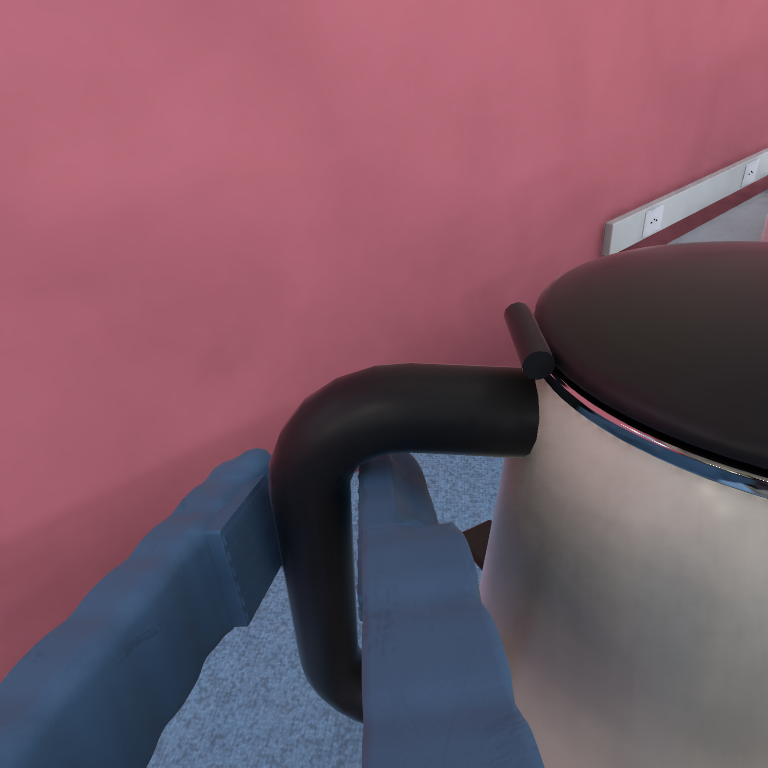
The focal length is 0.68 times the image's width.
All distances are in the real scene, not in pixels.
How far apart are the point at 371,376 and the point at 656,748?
0.11 meters

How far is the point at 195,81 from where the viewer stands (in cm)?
52.3

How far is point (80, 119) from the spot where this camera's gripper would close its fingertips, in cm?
47.6

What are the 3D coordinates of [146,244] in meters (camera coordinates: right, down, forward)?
(-0.247, -0.145, 0.553)

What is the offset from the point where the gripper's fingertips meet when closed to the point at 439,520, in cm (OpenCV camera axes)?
(5.9, 9.7, 31.1)

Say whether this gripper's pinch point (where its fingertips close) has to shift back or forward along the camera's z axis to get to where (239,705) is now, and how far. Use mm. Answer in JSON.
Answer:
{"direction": "forward", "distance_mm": 190}

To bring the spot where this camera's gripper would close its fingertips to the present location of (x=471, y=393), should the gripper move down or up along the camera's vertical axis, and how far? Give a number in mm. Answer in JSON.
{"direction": "up", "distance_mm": 29}

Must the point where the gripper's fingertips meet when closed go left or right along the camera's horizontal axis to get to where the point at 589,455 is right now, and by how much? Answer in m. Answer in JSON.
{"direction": "right", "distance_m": 0.049}

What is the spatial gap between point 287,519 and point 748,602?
10.7 cm

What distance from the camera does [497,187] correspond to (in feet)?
2.76

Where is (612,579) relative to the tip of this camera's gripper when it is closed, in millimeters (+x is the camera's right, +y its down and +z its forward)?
(55, 10, -78)

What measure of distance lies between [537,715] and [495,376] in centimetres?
9.6

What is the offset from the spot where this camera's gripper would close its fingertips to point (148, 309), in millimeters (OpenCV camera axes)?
(-250, -113, 389)

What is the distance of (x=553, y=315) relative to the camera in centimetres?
13.0

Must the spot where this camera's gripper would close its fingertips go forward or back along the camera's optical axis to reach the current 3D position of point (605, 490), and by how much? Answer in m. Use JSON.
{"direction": "back", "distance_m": 0.082}

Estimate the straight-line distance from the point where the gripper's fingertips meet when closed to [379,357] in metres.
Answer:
0.64

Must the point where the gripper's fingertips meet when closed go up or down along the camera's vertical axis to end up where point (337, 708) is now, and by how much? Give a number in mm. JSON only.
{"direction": "down", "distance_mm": 89}

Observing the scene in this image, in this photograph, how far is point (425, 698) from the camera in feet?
0.24

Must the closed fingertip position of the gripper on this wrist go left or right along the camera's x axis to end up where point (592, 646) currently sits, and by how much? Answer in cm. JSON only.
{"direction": "right", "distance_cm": 5.4}

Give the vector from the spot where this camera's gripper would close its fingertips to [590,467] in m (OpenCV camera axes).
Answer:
(0.050, -0.014, -0.079)
